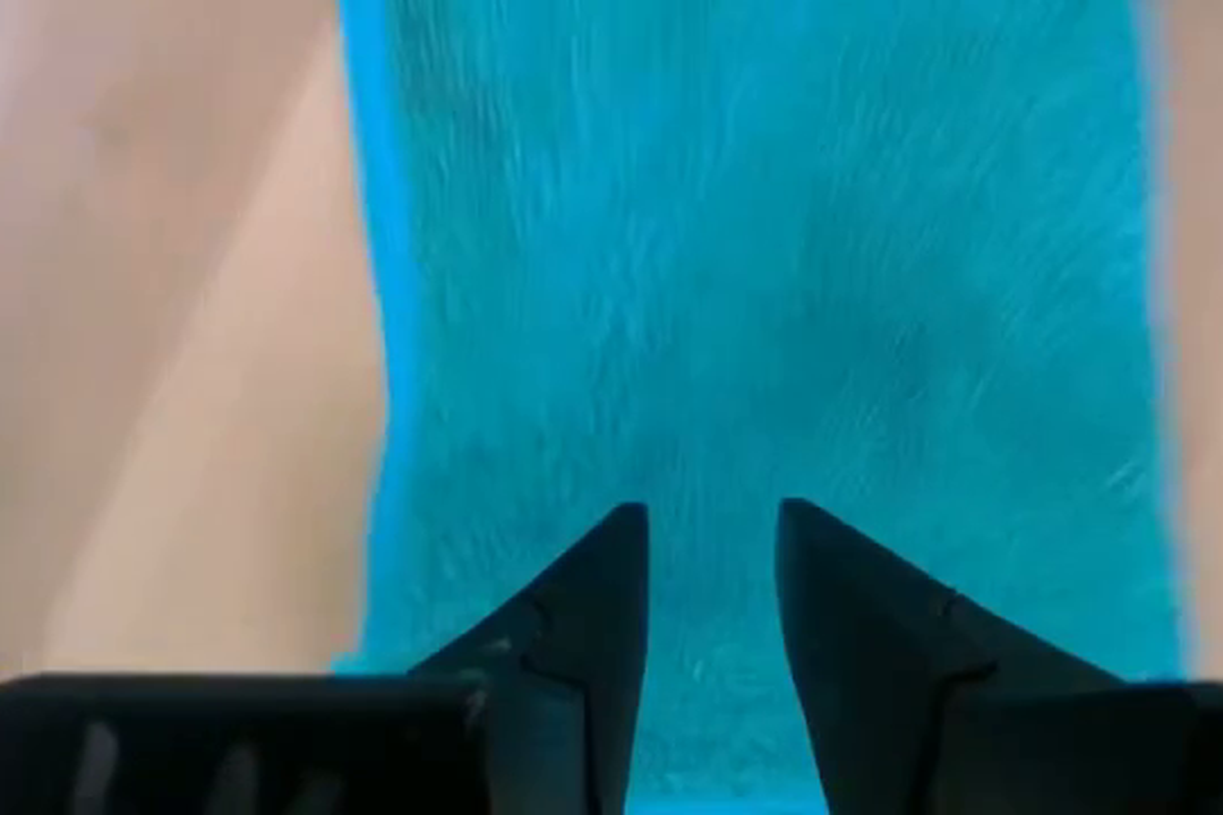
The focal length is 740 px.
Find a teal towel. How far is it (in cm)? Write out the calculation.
Pixel: (757, 218)
Edges: (393, 404), (1156, 398)
Size in pixels = √((1156 - 393)² + (404 - 398)²) = 763 px
Real size ≈ 15.0 cm
Depth = focal length × real size / size in pixels = 740 × 15.0 / 763 = 14.5 cm
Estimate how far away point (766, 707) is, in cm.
13.9
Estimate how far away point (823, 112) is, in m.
0.144
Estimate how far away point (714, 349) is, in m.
0.142
